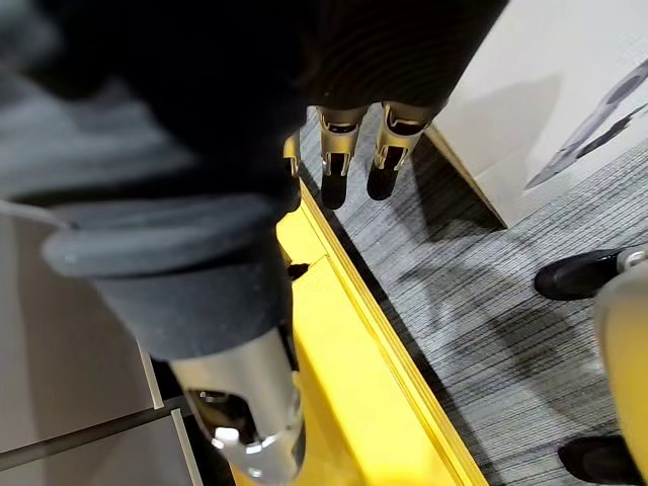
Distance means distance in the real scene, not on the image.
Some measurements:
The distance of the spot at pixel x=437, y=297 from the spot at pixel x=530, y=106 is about 17 inches.
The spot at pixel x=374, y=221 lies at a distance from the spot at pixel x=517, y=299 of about 11 inches.
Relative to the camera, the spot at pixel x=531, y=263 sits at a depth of 19 inches.
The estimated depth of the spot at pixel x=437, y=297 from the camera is 22 inches.
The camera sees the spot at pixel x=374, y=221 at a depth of 25 inches.
